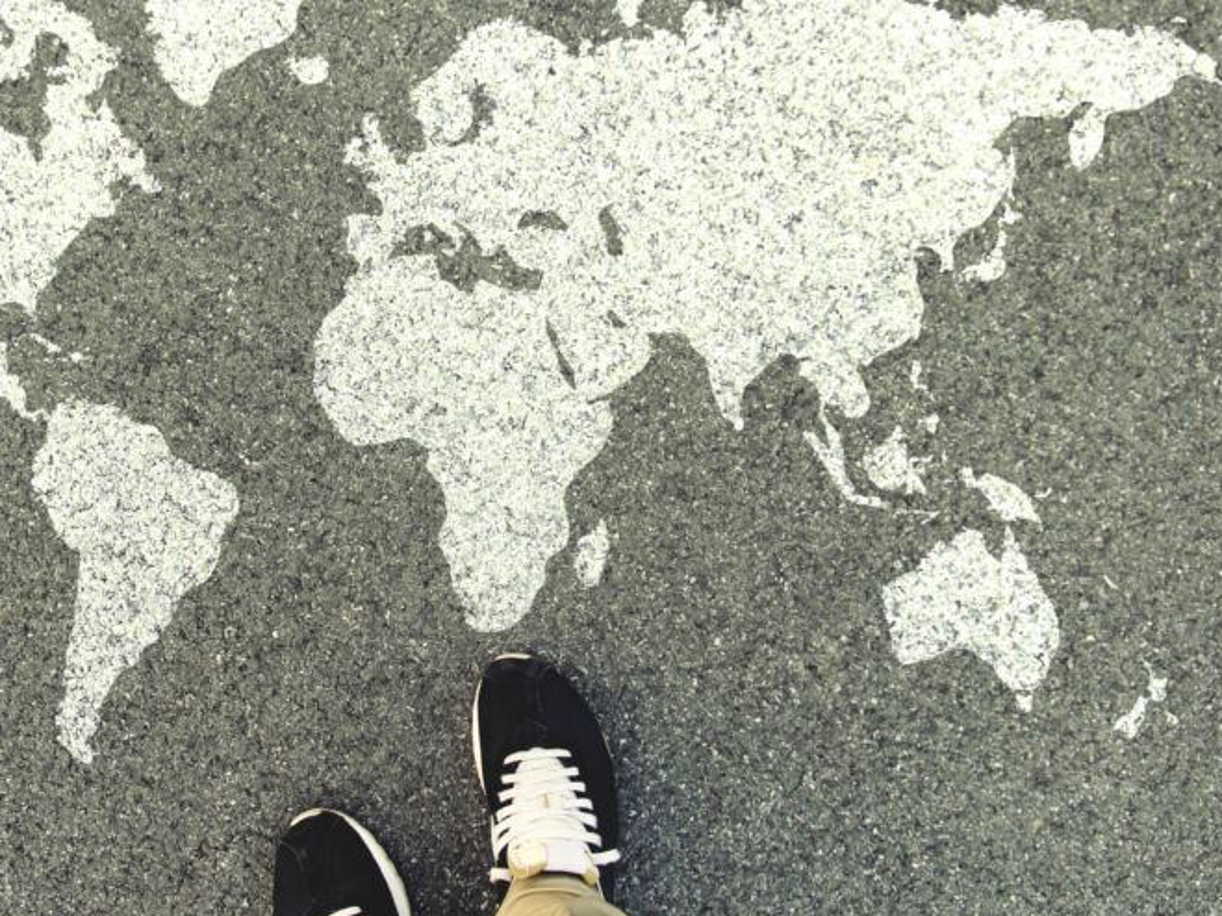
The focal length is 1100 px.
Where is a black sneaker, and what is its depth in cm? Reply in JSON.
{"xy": [544, 774], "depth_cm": 90.9}
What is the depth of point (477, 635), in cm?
92.9
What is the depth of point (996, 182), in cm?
90.4
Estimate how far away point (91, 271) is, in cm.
92.7
